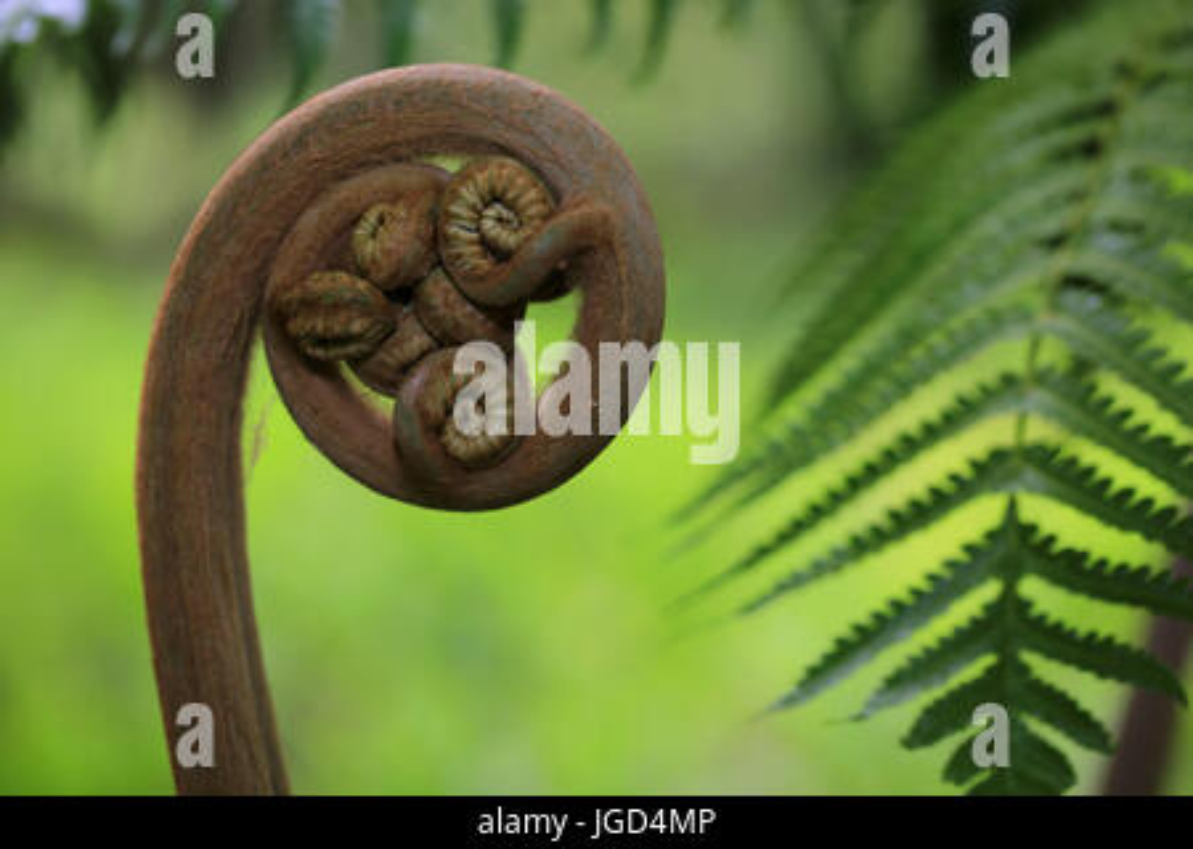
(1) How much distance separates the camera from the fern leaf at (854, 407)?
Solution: Approximately 0.366 metres.
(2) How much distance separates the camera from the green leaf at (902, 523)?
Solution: Approximately 0.329 metres.
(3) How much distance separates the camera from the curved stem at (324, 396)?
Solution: Approximately 0.288 metres.
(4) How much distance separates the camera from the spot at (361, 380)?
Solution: Approximately 0.291 metres.
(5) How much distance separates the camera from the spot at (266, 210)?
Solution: Approximately 0.279 metres.
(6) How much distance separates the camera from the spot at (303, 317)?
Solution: Approximately 0.279 metres.
